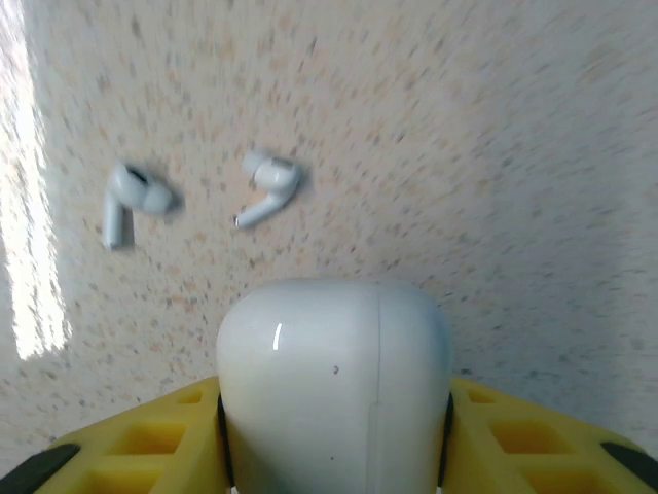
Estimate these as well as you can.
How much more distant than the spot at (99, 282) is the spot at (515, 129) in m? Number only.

0.028

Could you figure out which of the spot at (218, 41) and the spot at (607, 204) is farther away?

spot at (607, 204)

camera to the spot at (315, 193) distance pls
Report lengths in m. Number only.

0.166

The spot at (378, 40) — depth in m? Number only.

0.165

